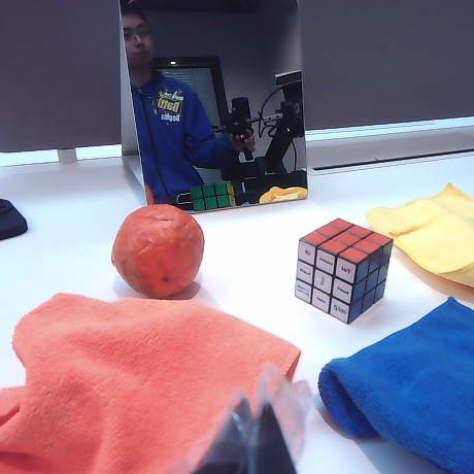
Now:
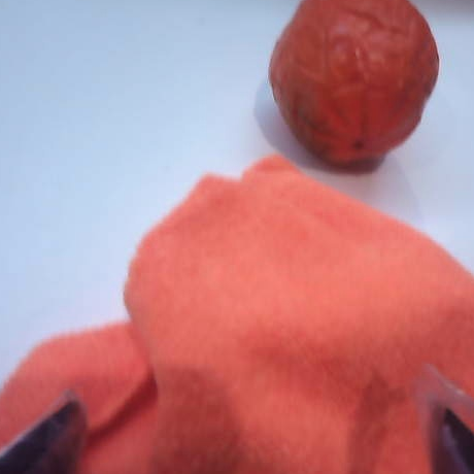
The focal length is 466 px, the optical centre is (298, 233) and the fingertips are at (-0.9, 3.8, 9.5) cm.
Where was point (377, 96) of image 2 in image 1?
[160, 248]
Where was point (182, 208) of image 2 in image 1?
[43, 305]
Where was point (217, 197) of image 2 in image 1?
[63, 299]
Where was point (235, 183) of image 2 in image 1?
[75, 295]
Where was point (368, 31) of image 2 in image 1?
[150, 223]
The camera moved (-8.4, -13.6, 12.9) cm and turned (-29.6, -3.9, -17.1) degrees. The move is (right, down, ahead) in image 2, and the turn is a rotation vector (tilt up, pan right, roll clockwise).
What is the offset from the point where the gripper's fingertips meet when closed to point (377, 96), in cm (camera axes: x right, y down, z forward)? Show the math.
Match in image 1: (160, 248)
Lens distortion: small
Without the rotation = (160, 248) rotated by (29.6, 3.9, 17.1) degrees = (217, -51)
Parallax in x = 217 − 377 = -160 px
Pixels from centre = 217 − 298 = -81 px
Depth = (focal length × move right − pixels from centre × move ahead) ÷ parallax = (466 × (-8.4) − (-81) × 12.9) ÷ (-160) = (-3914.4 − (-1044.9)) ÷ (-160) = -2869.5 ÷ (-160) = 17.9 cm
Right of the camera = (x − centre x) × depth ÷ focal length = (377 − 298) × 17.9 ÷ 466 = 3.0 cm
Down from the camera = (y − centre y) × depth ÷ focal length = (96 − 233) × 17.9 ÷ 466 = -5.3 cm
Offset = (right, down, depth) − fingertips = (3.0, -5.3, 17.9) − (-0.9, 3.8, 9.5) = (3.9, -9.1, 8.4) cm
Would closing now pinch that exact spot? no
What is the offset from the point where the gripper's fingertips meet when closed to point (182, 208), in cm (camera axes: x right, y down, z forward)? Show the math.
Match in image 1: (43, 305)
Lens distortion: small
Without the rotation = (43, 305) rotated by (29.6, 3.9, 17.1) degrees = (87, -21)
Parallax in y = -21 − 208 = -229 px
Pixels from centre = -21 − 233 = -254 px
Depth = (focal length × move down − pixels from centre × move ahead) ÷ parallax = (466 × (-13.6) − (-254) × 12.9) ÷ (-229) = (-6337.6 − (-3276.6)) ÷ (-229) = -3061 ÷ (-229) = 13.4 cm
Right of the camera = (x − centre x) × depth ÷ focal length = (182 − 298) × 13.4 ÷ 466 = -3.3 cm
Down from the camera = (y − centre y) × depth ÷ focal length = (208 − 233) × 13.4 ÷ 466 = -0.7 cm
Offset = (right, down, depth) − fingertips = (-3.3, -0.7, 13.4) − (-0.9, 3.8, 9.5) = (-2.4, -4.5, 3.9) cm
Would closing now pinch that exact spot? no
